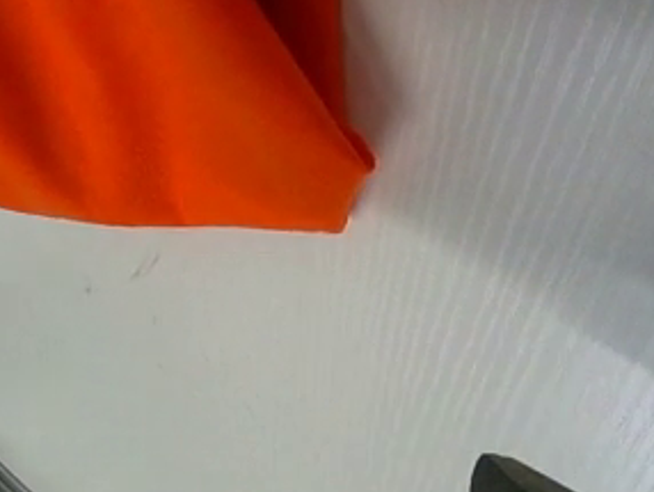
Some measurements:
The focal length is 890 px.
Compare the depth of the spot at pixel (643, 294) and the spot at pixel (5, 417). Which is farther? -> spot at pixel (5, 417)
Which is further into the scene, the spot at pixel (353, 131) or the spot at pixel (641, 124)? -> spot at pixel (353, 131)
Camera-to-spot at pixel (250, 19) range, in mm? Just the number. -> 172
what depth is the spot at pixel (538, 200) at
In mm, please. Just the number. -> 179
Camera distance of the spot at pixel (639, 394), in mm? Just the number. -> 182
